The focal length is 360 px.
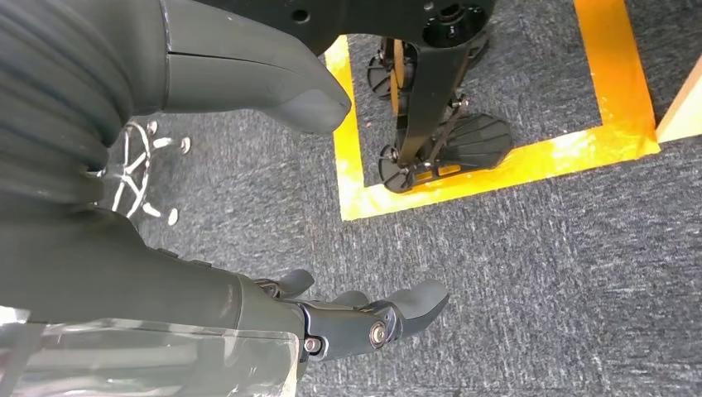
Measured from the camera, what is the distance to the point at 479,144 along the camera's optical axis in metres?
0.604

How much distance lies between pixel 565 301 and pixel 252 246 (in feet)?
2.179

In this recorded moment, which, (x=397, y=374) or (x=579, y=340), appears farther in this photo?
(x=397, y=374)

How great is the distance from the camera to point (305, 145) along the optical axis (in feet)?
2.746

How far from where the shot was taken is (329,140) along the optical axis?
80.0 centimetres

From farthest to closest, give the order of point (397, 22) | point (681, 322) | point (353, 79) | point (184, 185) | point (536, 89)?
point (184, 185)
point (353, 79)
point (536, 89)
point (681, 322)
point (397, 22)

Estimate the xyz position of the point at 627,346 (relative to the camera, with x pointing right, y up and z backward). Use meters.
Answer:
(0.377, -0.194, -0.478)

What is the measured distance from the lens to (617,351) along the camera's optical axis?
483mm

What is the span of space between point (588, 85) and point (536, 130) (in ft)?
0.318

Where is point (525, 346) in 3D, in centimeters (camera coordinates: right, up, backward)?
(26.7, -22.0, -54.0)

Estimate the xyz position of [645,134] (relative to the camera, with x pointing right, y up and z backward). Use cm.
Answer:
(42.1, 9.8, -50.2)

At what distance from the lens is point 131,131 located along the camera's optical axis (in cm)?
118.1

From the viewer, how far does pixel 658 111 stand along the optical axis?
0.498 meters

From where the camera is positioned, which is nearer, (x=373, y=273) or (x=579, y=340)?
(x=579, y=340)

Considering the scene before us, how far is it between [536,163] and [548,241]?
0.411 feet

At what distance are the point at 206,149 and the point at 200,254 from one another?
0.301 m

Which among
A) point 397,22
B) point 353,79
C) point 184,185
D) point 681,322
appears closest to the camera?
point 397,22

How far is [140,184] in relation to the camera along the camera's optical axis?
1119 mm

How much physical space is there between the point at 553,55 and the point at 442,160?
244mm

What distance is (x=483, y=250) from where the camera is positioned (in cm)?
59.4

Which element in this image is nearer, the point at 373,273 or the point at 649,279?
the point at 649,279

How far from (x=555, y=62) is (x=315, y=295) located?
61.8 cm

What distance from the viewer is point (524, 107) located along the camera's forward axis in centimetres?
59.3
